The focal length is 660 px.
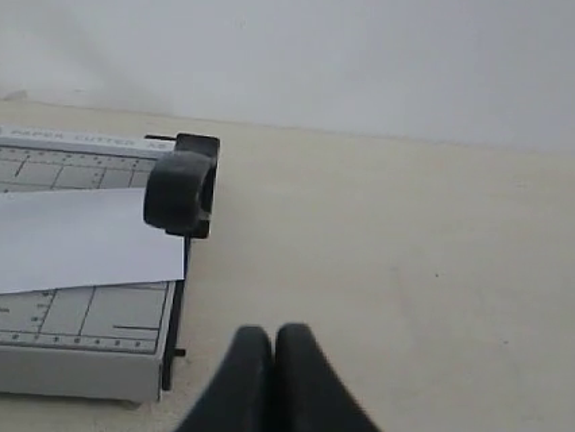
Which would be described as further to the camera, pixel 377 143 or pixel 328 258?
pixel 377 143

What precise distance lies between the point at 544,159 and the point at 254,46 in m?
0.302

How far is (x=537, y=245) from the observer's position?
0.527 m

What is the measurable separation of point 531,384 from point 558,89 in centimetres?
33.0

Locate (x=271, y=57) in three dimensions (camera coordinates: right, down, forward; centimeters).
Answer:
(-1.4, -14.6, 60.6)

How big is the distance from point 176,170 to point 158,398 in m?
0.178

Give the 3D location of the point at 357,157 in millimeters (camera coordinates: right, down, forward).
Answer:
(64, -55, 616)

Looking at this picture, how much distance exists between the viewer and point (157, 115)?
0.641m

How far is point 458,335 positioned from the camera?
42.8 cm

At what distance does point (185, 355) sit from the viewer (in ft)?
1.268

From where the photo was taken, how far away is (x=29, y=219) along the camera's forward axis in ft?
1.364

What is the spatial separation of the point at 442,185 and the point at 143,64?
11.54 inches

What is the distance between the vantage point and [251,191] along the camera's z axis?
0.546 metres

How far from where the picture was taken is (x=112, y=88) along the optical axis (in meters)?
0.625

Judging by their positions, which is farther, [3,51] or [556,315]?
[3,51]

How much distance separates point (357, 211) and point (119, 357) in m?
0.259

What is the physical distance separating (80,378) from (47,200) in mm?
143

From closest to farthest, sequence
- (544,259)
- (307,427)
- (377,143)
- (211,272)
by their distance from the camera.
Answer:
(307,427)
(211,272)
(544,259)
(377,143)

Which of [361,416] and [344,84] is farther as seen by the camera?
[344,84]

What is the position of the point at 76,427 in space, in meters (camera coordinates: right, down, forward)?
(-0.106, 0.106, 0.338)

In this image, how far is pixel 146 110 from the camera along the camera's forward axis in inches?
25.12

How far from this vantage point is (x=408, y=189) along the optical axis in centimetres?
57.6

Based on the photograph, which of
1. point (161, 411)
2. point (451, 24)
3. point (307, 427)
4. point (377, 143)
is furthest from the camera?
point (377, 143)
